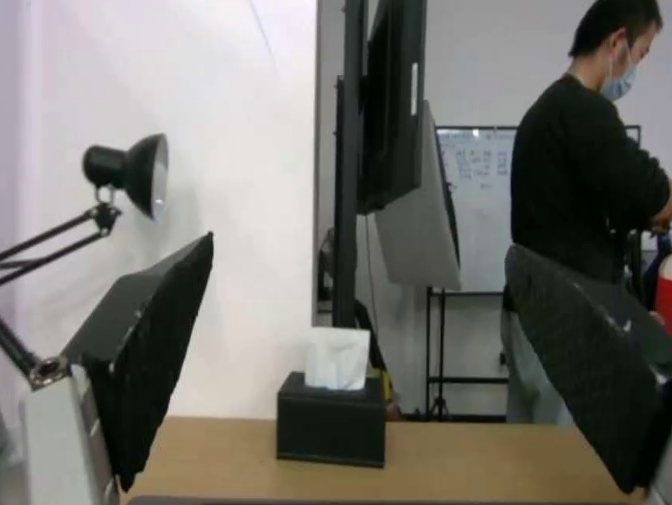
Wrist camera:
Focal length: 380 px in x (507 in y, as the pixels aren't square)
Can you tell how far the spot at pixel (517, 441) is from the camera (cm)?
About 79.5 cm.
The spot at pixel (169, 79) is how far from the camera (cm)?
About 85.4 cm.
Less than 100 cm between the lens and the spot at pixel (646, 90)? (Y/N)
N.
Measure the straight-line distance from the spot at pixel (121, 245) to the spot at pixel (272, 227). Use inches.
About 13.7 in.
